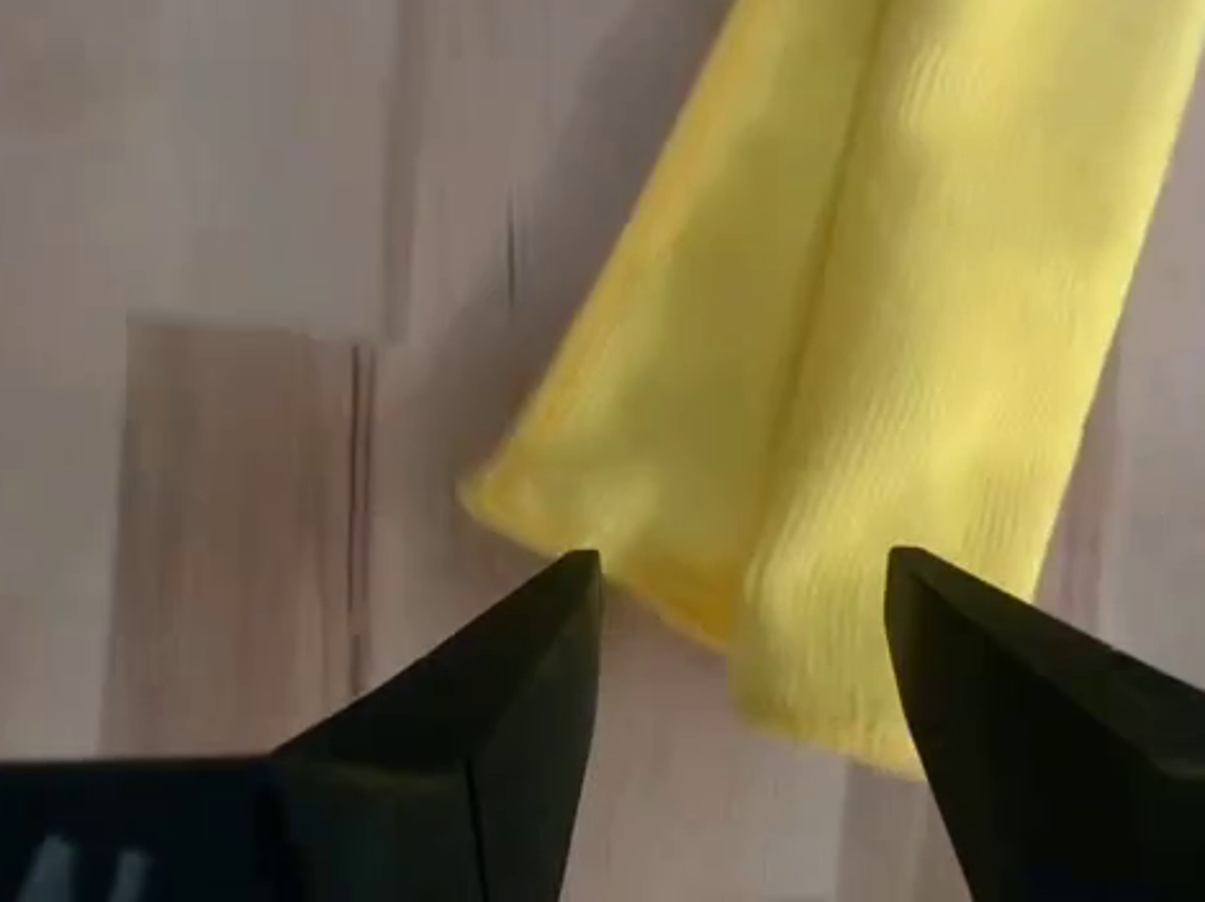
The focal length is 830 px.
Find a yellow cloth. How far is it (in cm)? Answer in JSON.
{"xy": [818, 391], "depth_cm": 14.0}
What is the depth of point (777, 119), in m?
0.15
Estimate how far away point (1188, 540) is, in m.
0.18
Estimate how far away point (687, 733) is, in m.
0.16
